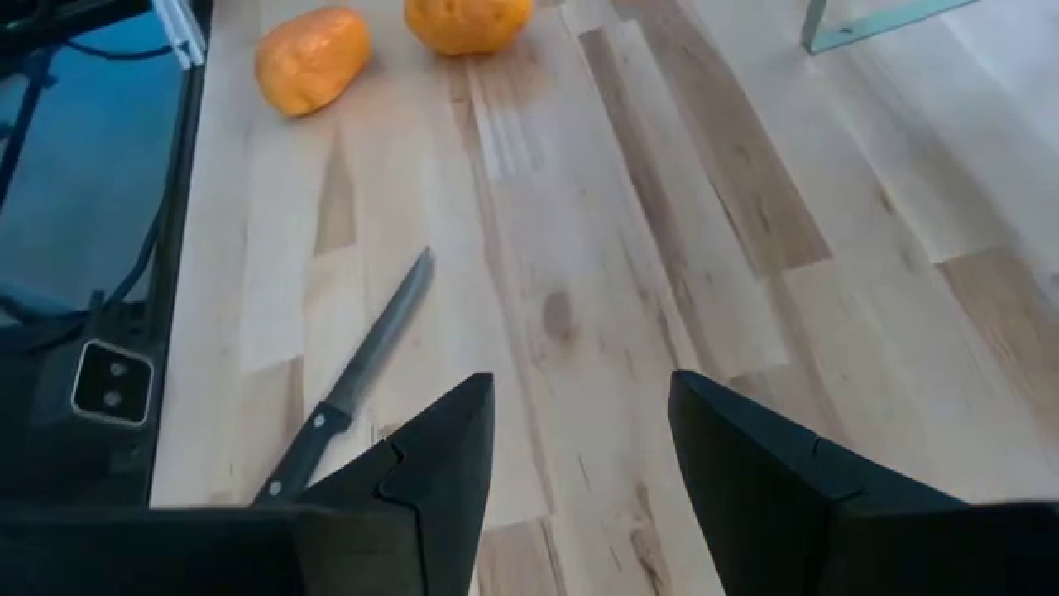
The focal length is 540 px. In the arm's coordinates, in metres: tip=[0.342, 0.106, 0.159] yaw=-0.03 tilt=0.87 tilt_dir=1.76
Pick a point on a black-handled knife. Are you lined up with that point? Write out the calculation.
Black-handled knife: at (333, 414)
Going straight down, the gripper lands at: (652, 499)
Error right in the image ≈ -0.168 m
Error up in the image ≈ 0.046 m
Image right, in the arm's axes = (cos(yaw), sin(yaw)) = (cos(-0.03), sin(-0.03)) = (1.000, -0.030)
Image up, in the arm's axes = (-sin(yaw), cos(yaw)) = (0.030, 1.000)
Move = error right × image right + error up × image up = -0.168 × (1.000, -0.030) + 0.046 × (0.030, 1.000) = (-0.167, 0.051) m
New position = tip + move = (0.342, 0.106) + (-0.167, 0.051) = (0.175, 0.157) m
Distance to move = √((-0.167)² + 0.051²) = 0.175 m
Lined up (within 0.02 m)? 0.175 ≥ 0.02, so no
